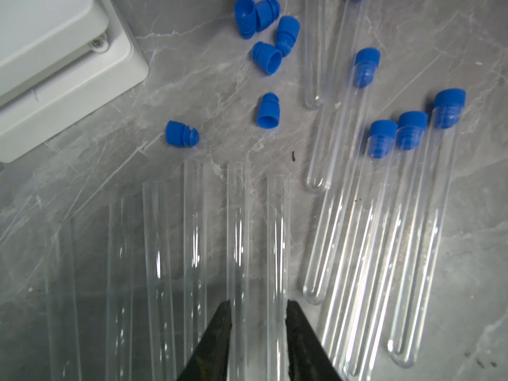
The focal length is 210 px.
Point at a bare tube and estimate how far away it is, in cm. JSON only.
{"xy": [120, 256], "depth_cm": 15.3}
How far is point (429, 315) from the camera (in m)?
0.130
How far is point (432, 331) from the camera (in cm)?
12.9
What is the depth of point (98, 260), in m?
0.154
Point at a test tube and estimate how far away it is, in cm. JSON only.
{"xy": [421, 250], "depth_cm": 13.5}
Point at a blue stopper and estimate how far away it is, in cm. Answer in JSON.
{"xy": [268, 114], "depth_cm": 14.4}
